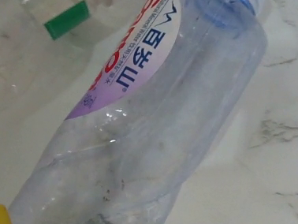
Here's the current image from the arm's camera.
Relative to the camera, the point at (210, 79) sits at a depth of 11.2 cm.
Looking at the point at (122, 19) and the point at (167, 77), the camera sits closer to the point at (167, 77).
The 3D distance between the point at (224, 219) and the point at (263, 166) comes to 3.5 cm.
The distance of the point at (210, 79) from the point at (122, 19) is about 7.0 cm.
In camera coordinates, the point at (263, 166) has a depth of 16.1 cm.
The additional distance from the camera to the point at (224, 219), beyond the point at (175, 170), is 4.8 cm.
The 3D distance between the point at (94, 62) and the point at (175, 170) comes to 7.6 cm.
The camera is separated from the point at (94, 62) by 15.6 cm.
